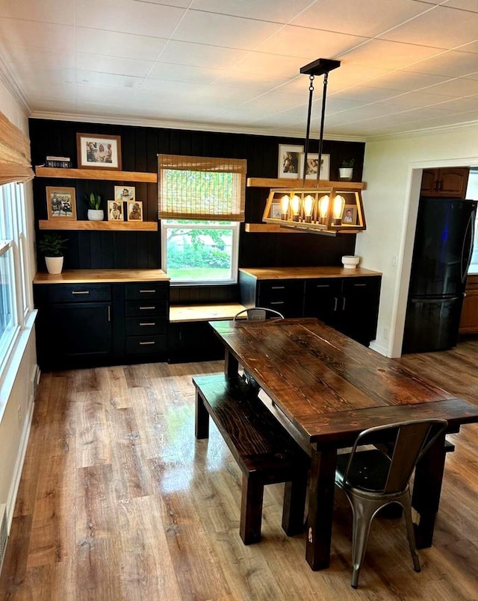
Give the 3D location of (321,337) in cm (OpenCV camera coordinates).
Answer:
(59, 27, 329)

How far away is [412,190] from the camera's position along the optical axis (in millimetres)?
4828

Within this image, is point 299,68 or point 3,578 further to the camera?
point 299,68

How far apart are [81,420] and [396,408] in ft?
7.89

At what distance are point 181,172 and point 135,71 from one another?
218 centimetres

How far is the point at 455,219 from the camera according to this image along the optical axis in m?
5.11

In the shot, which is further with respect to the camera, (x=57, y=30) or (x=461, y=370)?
(x=461, y=370)

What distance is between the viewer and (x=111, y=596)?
198cm

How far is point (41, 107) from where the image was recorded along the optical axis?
13.4 feet

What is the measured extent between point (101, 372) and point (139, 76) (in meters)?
2.76

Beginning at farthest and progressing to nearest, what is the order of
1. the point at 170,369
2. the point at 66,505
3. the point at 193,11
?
the point at 170,369 > the point at 66,505 > the point at 193,11

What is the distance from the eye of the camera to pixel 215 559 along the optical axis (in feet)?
7.29

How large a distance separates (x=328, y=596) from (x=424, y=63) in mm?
2634

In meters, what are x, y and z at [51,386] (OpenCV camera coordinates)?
(-1.68, 0.77, 4.11)

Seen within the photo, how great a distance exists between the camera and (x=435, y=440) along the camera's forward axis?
212 centimetres

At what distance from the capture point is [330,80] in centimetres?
280

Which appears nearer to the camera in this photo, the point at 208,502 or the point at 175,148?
the point at 208,502

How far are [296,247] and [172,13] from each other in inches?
154

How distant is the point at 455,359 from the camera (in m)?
5.24

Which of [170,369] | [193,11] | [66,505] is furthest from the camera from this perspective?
[170,369]

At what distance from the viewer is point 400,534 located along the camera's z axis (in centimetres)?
244

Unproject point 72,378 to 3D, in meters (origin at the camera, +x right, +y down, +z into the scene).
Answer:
(-1.56, 0.73, 4.31)

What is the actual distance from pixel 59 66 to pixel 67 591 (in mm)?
2757
